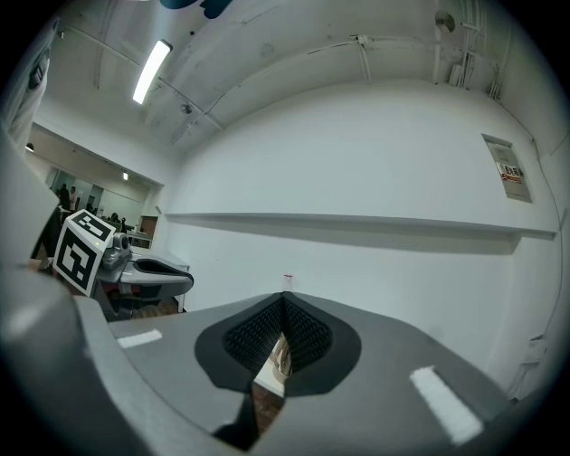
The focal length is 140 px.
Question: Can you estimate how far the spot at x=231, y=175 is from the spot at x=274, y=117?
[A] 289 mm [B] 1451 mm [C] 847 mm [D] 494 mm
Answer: C

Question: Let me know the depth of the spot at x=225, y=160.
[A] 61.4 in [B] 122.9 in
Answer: A

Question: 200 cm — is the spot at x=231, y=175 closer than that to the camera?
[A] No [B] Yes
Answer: B

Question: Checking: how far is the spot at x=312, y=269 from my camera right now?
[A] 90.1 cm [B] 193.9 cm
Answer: A

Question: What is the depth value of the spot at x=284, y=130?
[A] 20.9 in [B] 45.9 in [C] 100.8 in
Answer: B

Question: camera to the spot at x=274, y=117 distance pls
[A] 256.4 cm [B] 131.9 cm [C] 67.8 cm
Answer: B

